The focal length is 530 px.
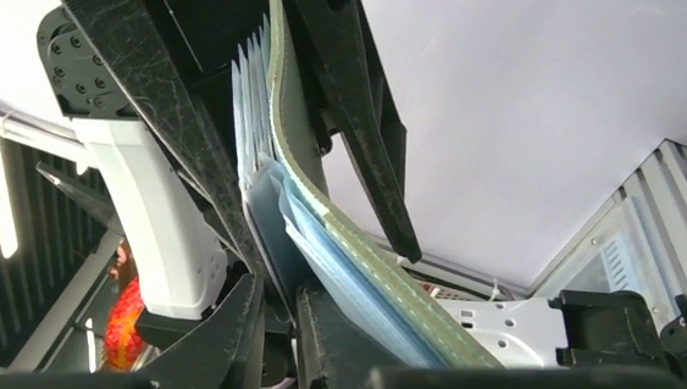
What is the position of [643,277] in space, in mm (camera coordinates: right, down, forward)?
(305, 86, 566)

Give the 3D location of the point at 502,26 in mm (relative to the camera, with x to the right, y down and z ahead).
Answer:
(161, -172, 569)

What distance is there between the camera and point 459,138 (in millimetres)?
663

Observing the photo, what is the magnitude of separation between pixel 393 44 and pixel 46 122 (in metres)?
0.513

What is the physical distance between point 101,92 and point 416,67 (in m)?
0.406

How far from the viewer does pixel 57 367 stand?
150.71 inches

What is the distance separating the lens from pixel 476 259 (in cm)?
78.8

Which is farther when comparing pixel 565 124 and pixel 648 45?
pixel 565 124

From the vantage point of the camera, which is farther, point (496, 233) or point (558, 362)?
point (496, 233)

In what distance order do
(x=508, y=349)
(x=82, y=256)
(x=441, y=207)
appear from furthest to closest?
1. (x=82, y=256)
2. (x=441, y=207)
3. (x=508, y=349)

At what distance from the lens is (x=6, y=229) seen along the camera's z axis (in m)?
2.980

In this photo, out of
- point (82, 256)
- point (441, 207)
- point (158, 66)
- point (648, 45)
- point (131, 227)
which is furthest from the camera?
point (82, 256)

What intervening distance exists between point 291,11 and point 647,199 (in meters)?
0.574

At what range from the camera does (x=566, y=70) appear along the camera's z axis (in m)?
0.589

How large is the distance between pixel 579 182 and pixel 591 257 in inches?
3.68

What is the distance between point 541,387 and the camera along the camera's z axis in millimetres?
34

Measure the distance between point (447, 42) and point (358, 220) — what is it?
0.283 meters

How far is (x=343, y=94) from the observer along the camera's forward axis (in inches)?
6.22

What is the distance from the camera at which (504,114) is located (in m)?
0.633

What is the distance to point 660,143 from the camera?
62.7 centimetres

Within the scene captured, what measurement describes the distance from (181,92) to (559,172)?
0.599 meters

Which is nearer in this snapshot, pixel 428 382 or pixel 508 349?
pixel 428 382

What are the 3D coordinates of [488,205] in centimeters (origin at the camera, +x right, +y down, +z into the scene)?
(18.9, 1.5, 72.0)
